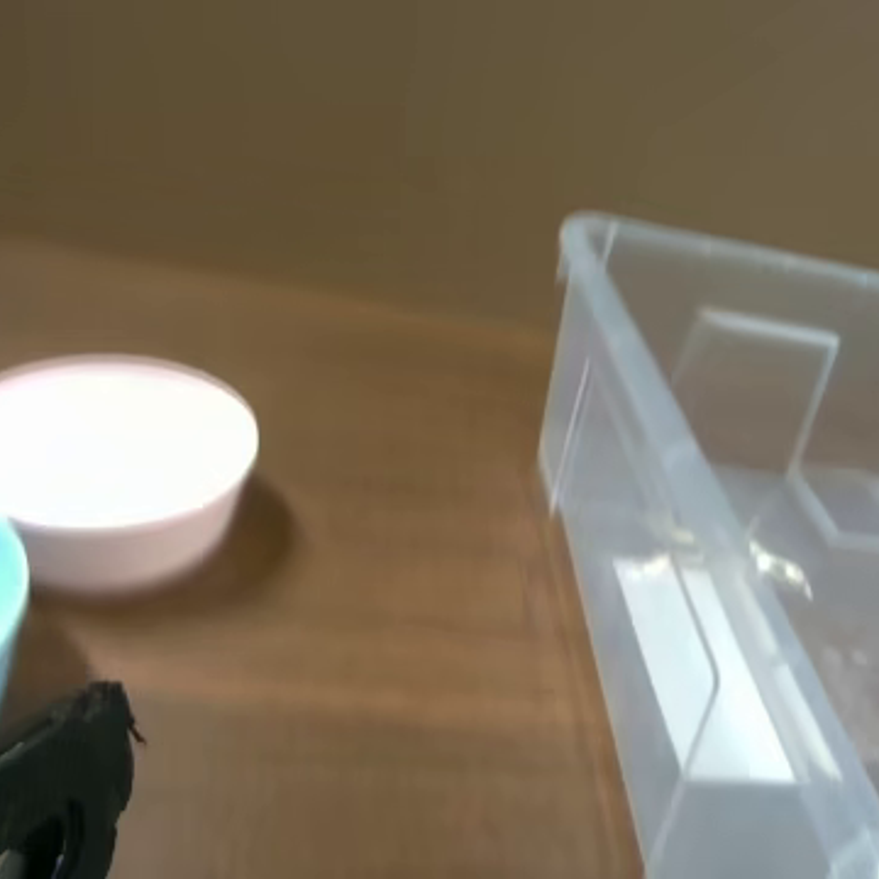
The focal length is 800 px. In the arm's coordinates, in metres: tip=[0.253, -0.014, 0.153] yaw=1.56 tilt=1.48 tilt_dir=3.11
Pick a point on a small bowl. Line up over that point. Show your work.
Small bowl: at (101, 443)
Where the gripper would land: below the picture
Offset right in the picture ~ -0.167 m
Offset up in the picture ~ 0.254 m
Picture right, in the arm's axes = (cos(yaw), sin(yaw)) = (cos(1.56), sin(1.56)) = (0.011, 1.000)
Picture up, in the arm's axes = (-sin(yaw), cos(yaw)) = (-1.000, 0.011)
Move = offset right * picture right + offset up * picture up = -0.167 * (0.011, 1.000) + 0.254 * (-1.000, 0.011) = (-0.256, -0.164) m
New position = tip + move = (0.253, -0.014) + (-0.256, -0.164) = (-0.003, -0.178) m
Distance to move = sqrt((-0.256)**2 + (-0.164)**2) = 0.304 m
Lined up before the move (within 0.02 m)? 0.304 >= 0.02, so no
